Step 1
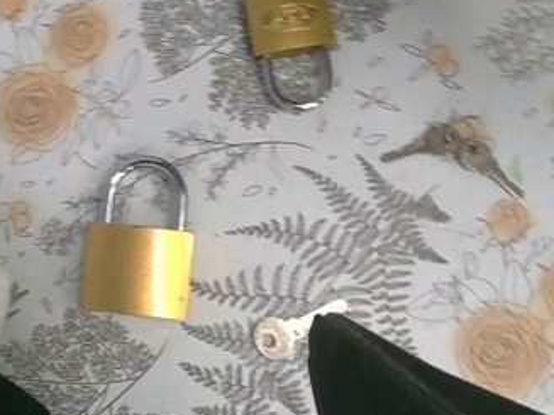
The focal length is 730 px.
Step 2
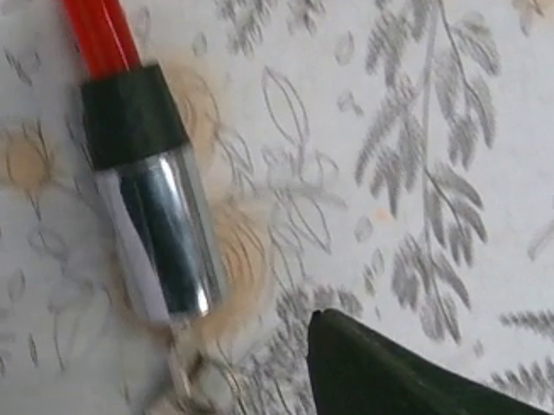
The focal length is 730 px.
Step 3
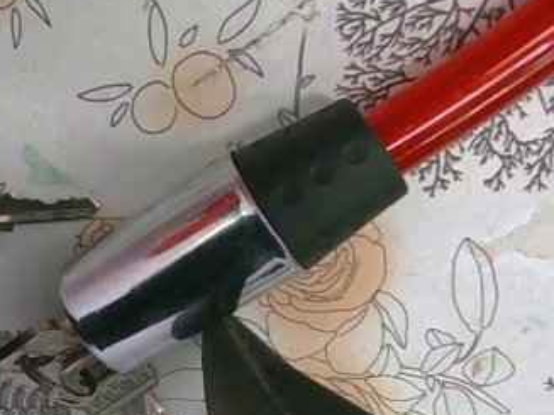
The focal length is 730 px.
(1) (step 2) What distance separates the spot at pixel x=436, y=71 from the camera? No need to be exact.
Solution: It's about 200 millimeters away.
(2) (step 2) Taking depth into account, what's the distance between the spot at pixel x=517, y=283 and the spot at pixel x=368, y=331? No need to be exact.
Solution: About 95 millimeters apart.
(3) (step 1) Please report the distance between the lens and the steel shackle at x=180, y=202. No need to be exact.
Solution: Around 330 millimeters.
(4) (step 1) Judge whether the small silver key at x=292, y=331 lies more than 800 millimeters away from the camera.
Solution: no
